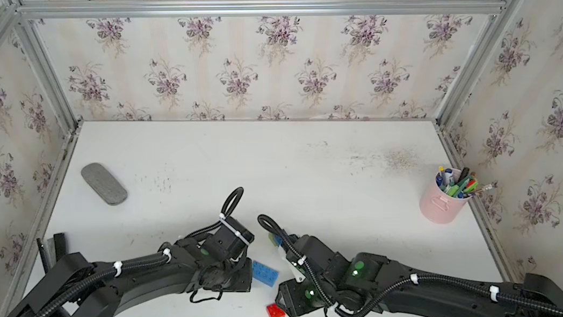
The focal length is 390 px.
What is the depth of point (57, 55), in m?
1.065
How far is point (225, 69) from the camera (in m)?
1.128
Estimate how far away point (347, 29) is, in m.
1.047
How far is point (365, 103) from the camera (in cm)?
123.0
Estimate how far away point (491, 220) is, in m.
1.057
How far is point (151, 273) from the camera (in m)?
0.544
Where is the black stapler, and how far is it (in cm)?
(52, 250), 91.4 cm
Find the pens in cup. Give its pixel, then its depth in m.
(450, 181), 0.963 m
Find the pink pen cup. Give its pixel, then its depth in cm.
(437, 205), 94.5 cm
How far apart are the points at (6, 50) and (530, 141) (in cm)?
127.8
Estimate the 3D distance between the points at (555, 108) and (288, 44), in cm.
63.6
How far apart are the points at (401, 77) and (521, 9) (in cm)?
32.0
